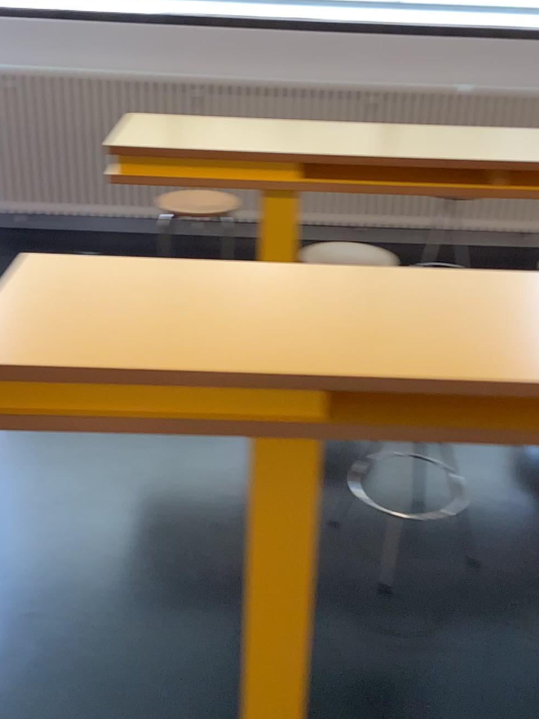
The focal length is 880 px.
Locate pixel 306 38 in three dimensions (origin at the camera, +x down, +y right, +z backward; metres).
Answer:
(-1.60, 0.19, -4.31)

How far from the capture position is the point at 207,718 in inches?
74.0

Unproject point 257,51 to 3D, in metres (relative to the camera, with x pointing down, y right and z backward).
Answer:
(-1.53, -0.06, -4.29)

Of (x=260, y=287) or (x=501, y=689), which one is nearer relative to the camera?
(x=260, y=287)

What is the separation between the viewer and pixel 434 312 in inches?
63.1

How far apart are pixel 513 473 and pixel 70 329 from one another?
5.53ft

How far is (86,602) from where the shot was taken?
7.13 ft

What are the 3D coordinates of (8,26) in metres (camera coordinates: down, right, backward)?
(-1.63, -1.28, -4.24)

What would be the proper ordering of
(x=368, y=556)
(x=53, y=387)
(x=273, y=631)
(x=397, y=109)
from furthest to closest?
(x=397, y=109), (x=368, y=556), (x=273, y=631), (x=53, y=387)

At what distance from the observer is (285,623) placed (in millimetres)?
1619

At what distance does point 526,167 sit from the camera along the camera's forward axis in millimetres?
2780

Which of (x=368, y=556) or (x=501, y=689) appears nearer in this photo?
(x=501, y=689)

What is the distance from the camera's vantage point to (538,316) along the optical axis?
1606 mm

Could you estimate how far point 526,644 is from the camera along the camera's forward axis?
6.89 ft

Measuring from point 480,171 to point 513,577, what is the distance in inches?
49.6

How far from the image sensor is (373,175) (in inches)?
108

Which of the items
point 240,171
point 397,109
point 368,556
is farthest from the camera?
point 397,109

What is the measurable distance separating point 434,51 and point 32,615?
11.0 feet

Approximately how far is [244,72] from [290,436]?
321cm

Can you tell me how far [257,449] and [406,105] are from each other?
308 cm

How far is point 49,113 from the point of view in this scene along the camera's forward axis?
436 cm

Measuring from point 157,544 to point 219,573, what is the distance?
0.20 m

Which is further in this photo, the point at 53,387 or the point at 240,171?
the point at 240,171
